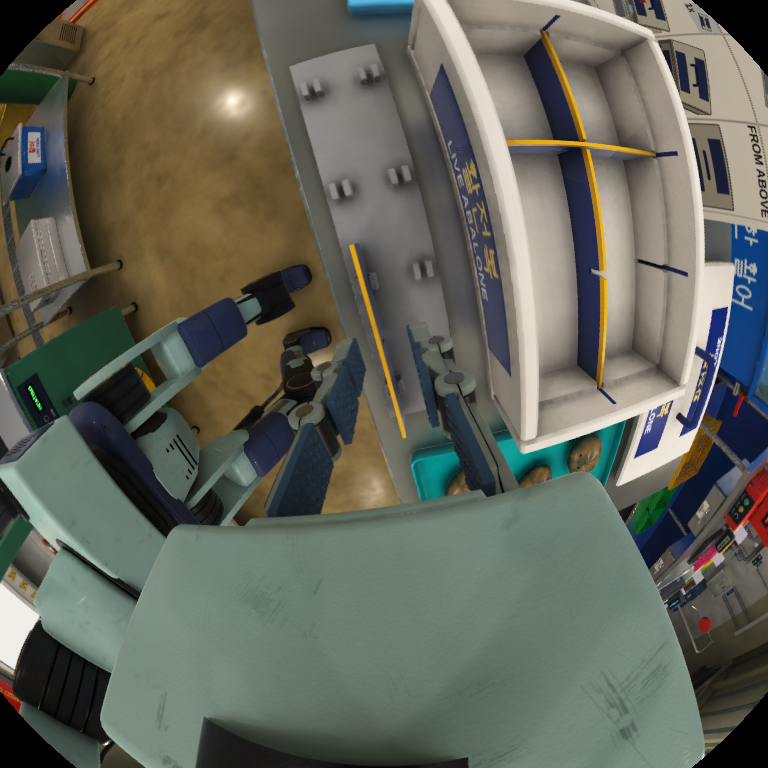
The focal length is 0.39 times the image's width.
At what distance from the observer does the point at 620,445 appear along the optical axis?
341mm

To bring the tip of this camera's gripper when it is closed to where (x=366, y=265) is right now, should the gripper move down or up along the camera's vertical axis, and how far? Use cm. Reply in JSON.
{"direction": "up", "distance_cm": 8.6}

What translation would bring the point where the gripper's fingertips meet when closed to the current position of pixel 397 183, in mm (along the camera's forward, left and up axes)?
(19, -9, 139)

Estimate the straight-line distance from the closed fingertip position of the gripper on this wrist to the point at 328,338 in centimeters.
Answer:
97.6

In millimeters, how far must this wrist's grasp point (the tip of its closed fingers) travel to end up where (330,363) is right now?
33

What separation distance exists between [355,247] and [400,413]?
0.143m

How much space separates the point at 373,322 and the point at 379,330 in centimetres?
2.0

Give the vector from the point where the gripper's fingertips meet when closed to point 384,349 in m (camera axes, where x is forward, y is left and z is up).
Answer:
(0.071, 0.000, 0.016)

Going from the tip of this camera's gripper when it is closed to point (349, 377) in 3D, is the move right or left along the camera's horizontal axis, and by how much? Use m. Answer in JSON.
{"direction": "left", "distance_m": 0.019}

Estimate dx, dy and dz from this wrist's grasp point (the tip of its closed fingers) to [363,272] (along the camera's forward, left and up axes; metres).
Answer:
(0.041, 0.016, 0.071)

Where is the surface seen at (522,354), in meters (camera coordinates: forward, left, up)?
(0.172, -0.087, 0.019)

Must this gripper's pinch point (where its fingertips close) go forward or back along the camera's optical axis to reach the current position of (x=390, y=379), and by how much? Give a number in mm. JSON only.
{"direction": "forward", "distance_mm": 68}

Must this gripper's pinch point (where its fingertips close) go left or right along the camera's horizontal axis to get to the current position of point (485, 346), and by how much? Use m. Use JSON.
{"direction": "right", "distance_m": 0.093}

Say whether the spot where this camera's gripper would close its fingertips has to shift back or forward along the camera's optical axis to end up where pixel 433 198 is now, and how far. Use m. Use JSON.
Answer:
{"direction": "forward", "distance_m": 0.037}

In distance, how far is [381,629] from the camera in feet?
0.096

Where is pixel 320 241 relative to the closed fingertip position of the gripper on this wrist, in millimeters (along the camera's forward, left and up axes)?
(55, 54, 107)

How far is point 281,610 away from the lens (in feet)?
0.111

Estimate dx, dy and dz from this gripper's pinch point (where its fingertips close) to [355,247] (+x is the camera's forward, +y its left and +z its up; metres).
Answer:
(0.025, 0.021, 0.084)

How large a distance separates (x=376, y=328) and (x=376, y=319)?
0.053ft

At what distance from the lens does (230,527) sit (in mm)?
52
